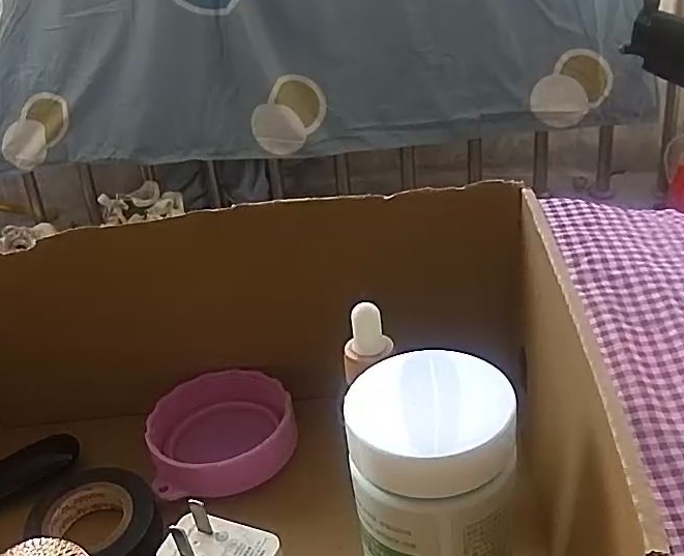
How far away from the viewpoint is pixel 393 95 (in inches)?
59.57

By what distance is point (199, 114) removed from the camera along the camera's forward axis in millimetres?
1543

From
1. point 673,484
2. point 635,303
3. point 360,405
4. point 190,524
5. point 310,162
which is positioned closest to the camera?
point 360,405

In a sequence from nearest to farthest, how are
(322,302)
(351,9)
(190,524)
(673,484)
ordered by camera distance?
(190,524) → (673,484) → (322,302) → (351,9)

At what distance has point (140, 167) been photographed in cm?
162.6

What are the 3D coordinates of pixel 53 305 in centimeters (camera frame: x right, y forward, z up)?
(-14.1, 36.0, -0.9)

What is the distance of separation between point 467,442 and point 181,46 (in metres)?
1.413

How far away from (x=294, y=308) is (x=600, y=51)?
1290 millimetres

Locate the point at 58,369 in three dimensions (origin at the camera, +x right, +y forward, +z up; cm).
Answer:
(-14.5, 37.7, -4.1)

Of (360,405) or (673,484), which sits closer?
(360,405)

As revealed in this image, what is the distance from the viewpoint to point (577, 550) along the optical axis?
22.9 centimetres

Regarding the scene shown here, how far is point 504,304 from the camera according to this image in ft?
1.148

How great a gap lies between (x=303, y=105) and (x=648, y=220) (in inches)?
43.40

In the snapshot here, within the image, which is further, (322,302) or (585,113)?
(585,113)

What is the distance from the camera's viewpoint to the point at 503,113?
1.516m

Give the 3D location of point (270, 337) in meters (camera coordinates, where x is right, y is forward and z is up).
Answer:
(-0.034, 0.364, -0.027)

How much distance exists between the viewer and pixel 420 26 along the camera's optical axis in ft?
4.723

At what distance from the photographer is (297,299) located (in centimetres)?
35.6

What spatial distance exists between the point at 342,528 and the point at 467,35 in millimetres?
1297

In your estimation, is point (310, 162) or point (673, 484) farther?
point (310, 162)

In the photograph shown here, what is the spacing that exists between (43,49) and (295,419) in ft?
4.502

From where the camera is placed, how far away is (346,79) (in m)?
1.500

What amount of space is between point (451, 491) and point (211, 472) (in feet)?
0.477
